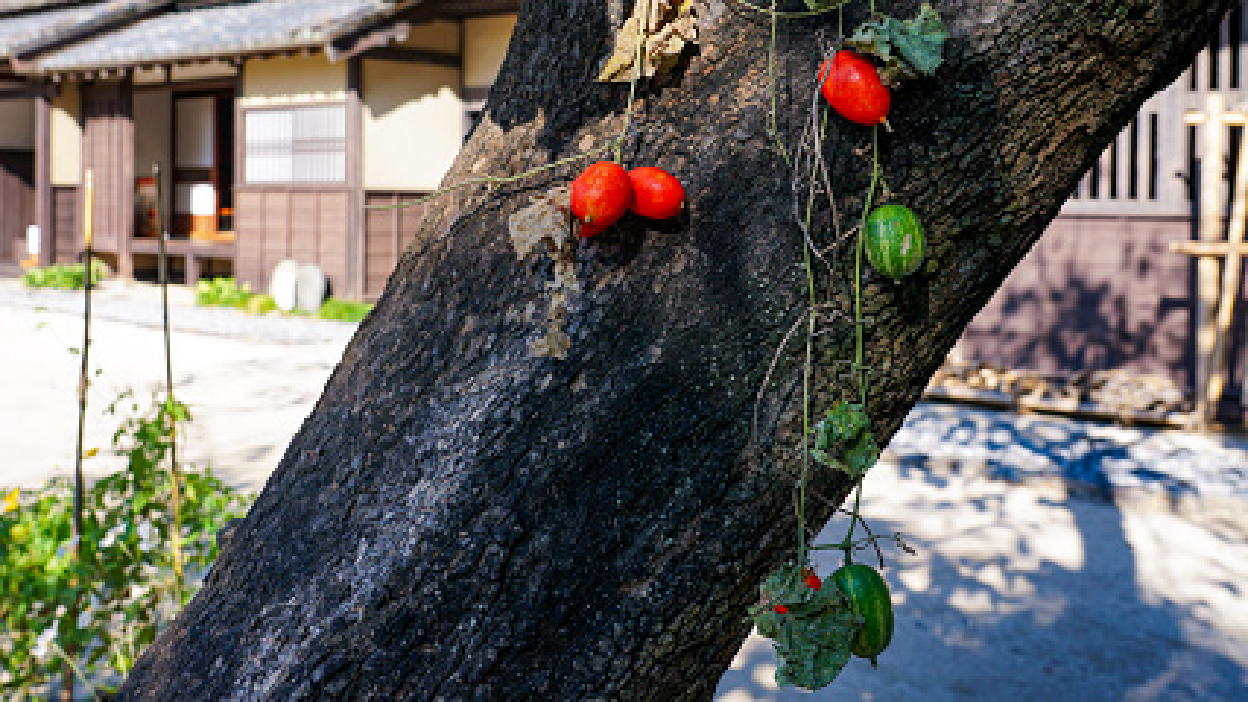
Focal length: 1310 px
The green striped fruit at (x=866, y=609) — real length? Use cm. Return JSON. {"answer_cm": 5.5}
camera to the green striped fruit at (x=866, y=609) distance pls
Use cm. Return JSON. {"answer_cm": 73.2}
